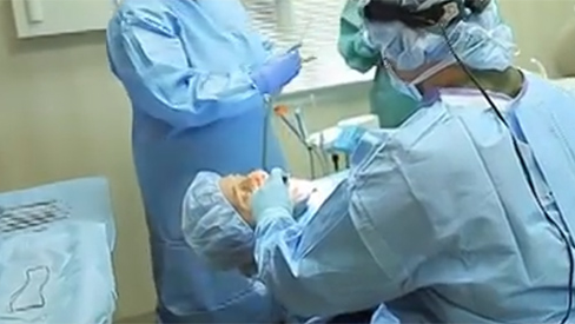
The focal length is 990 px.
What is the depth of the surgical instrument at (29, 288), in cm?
167.2
